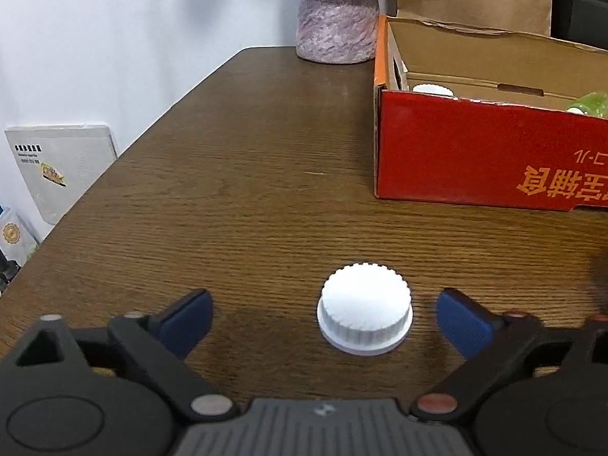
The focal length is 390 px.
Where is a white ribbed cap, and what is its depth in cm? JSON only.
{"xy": [364, 309], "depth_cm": 14.8}
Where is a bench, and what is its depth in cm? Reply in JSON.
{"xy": [236, 174], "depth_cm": 25.8}
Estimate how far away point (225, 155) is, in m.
0.279
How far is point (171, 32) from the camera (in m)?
0.564
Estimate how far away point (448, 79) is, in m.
0.391
